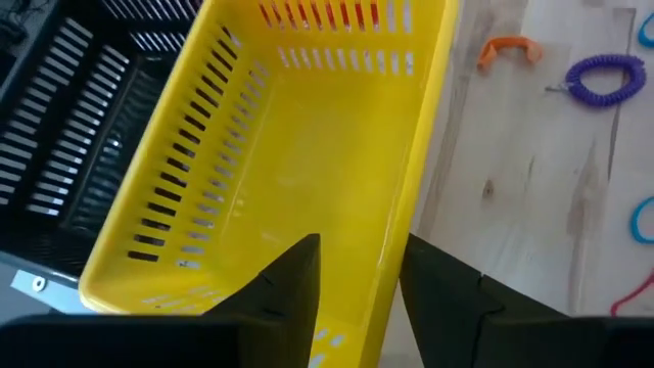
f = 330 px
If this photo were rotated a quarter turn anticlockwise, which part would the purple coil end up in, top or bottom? top
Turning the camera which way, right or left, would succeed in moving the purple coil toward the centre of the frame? right
